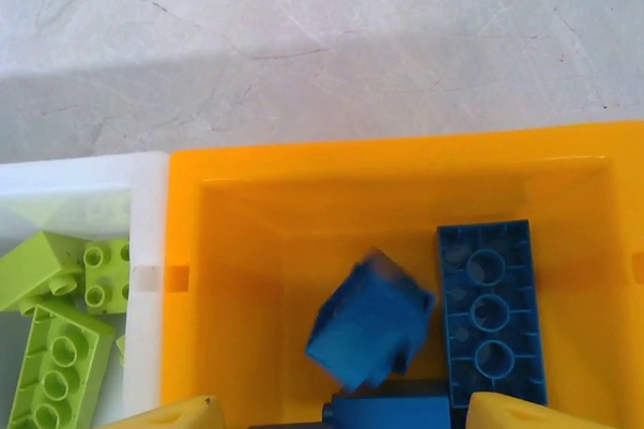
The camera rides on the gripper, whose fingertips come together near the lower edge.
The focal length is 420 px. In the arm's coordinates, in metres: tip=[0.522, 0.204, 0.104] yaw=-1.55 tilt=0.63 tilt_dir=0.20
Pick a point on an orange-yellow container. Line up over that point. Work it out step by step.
Orange-yellow container: pixel (396, 144)
Spot straight below the gripper: (361, 387)
Offset right in the picture ≈ 0.013 m
Offset up in the picture ≈ 0.065 m
Picture right, in the arm's axes = (cos(yaw), sin(yaw)) = (cos(-1.55), sin(-1.55)) = (0.021, -1.000)
Picture up, in the arm's axes = (-sin(yaw), cos(yaw)) = (1.000, 0.021)
Move = offset right · picture right + offset up · picture up = 0.013 · (0.021, -1.000) + 0.065 · (1.000, 0.021) = (0.065, -0.012) m
Goal = tip + move = (0.522, 0.204) + (0.065, -0.012) = (0.587, 0.192) m
Distance to move = √(0.065² + (-0.012)²) = 0.066 m
Lined up already (within 0.02 m)? 0.066 ≥ 0.02, so no
